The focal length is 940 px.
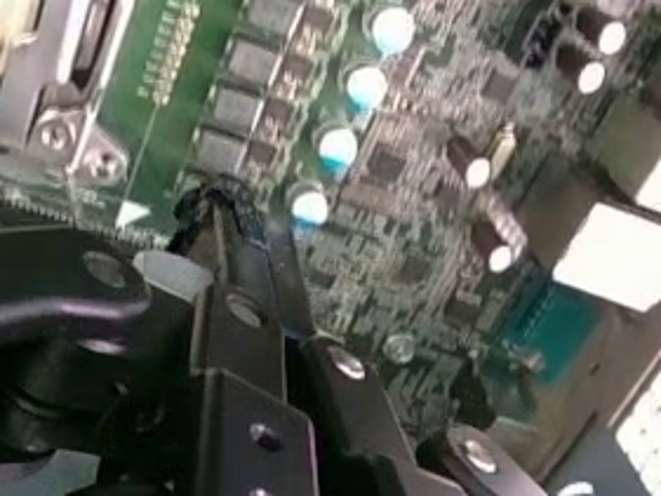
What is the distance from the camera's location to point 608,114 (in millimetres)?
211

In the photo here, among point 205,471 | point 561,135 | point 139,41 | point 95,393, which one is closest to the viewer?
point 205,471

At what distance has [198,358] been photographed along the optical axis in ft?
0.350

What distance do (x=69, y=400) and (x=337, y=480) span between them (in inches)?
1.29

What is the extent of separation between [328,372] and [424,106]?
9.8 centimetres

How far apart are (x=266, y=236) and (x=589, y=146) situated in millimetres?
89

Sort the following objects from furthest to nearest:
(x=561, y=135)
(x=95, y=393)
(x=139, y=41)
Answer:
1. (x=561, y=135)
2. (x=139, y=41)
3. (x=95, y=393)

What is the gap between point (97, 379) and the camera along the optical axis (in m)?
0.108

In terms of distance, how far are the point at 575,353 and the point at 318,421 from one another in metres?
0.122

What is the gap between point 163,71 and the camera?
195 millimetres

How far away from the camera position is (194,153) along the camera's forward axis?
200 millimetres

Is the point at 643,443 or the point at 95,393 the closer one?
the point at 95,393

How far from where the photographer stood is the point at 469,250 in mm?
223

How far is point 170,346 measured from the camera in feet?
0.376

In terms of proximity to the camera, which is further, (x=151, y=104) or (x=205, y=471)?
(x=151, y=104)

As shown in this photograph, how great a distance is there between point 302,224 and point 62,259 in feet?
0.336

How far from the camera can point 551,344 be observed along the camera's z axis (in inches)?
8.95

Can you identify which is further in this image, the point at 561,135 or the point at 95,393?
the point at 561,135

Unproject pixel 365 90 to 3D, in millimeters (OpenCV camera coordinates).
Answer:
(6, -32, 194)

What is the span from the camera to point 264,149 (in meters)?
0.204

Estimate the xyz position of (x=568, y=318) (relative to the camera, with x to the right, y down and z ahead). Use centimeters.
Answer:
(5.3, 1.6, 22.4)

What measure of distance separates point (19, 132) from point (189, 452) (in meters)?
0.120

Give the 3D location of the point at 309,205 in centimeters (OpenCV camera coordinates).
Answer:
(-0.5, -0.9, 20.4)
